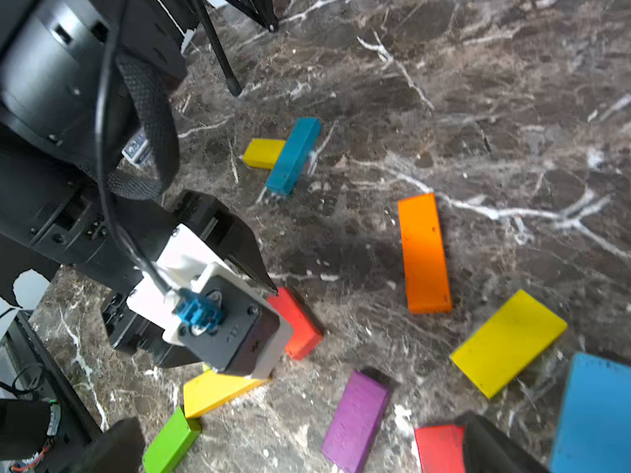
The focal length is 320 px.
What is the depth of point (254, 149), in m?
0.400
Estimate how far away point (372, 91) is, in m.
0.356
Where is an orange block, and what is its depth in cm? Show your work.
Position in the image: (418, 212)
Edges: (414, 197), (431, 312)
Span in pixels = sqrt((431 - 414)**2 + (312 - 197)**2) = 116 px
Real span ~ 9.0 cm
Distance from the camera = focal length * real span / span in pixels = 320 * 9.0 / 116 = 24.8 cm
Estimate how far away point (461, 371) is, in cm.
21.3
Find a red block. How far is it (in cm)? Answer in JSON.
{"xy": [439, 441], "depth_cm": 19.2}
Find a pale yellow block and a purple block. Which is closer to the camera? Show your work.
Pale yellow block: pixel (524, 328), depth ~ 19.2 cm
Purple block: pixel (358, 414), depth ~ 22.2 cm
Depths: 19.2 < 22.2
Closer to the camera: pale yellow block
